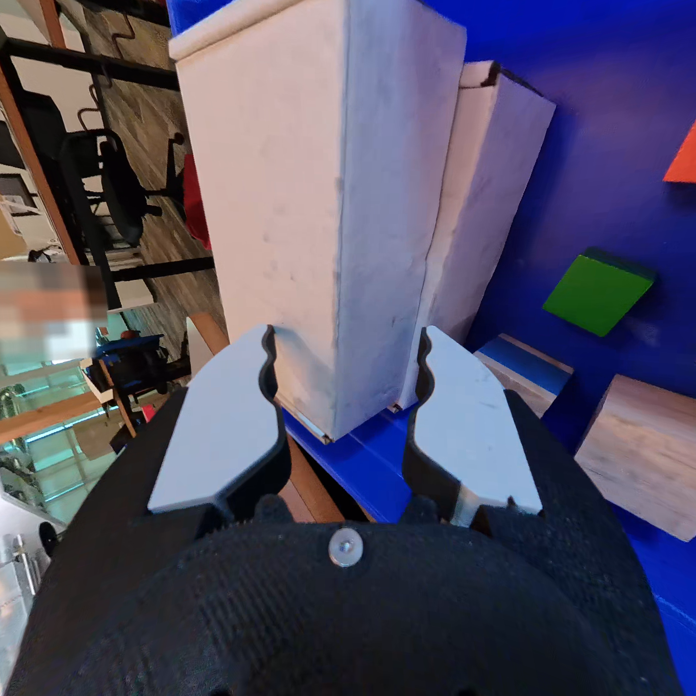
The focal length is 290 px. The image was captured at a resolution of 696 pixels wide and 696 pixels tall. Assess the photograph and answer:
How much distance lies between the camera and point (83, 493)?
5.00 m

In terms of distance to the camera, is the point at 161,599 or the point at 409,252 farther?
the point at 409,252

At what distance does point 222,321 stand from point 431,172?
9.554 ft

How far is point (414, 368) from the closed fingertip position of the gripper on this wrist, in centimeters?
4.5

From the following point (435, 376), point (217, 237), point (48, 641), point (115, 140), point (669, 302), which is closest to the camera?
point (48, 641)

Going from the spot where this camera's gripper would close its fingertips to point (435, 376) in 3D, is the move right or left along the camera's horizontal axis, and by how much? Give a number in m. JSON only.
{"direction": "right", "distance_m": 0.029}

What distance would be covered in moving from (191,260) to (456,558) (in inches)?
94.19

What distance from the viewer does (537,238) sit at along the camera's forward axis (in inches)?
5.60

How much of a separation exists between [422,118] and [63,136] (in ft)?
5.06

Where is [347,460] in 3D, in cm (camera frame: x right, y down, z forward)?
(-0.1, 6.4, 16.6)

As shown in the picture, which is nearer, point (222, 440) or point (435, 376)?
point (222, 440)

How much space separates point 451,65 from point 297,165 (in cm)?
5.7

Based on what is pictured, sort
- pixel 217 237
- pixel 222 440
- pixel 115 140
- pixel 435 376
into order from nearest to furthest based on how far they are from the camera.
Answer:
pixel 222 440 → pixel 435 376 → pixel 217 237 → pixel 115 140

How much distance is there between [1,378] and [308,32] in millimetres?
6197

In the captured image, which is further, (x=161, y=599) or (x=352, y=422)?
(x=352, y=422)

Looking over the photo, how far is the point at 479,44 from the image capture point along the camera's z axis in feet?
0.43

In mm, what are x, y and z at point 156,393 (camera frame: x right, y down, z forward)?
(-2692, 639, 4104)

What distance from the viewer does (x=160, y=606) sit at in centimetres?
4.3

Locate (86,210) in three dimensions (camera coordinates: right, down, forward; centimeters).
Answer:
(-109.7, -57.6, 122.3)

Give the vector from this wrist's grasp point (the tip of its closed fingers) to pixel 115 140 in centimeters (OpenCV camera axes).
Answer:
(-132.6, -117.6, 152.1)

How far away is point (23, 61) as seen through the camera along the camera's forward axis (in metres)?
2.52

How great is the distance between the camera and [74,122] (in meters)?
2.96

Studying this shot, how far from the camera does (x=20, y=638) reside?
374.4 cm

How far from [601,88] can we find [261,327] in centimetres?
16.1

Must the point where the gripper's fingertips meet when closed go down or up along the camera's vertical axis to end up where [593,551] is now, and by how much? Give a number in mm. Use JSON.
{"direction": "down", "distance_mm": 46}

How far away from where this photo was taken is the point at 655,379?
128mm

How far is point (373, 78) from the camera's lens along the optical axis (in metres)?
0.08
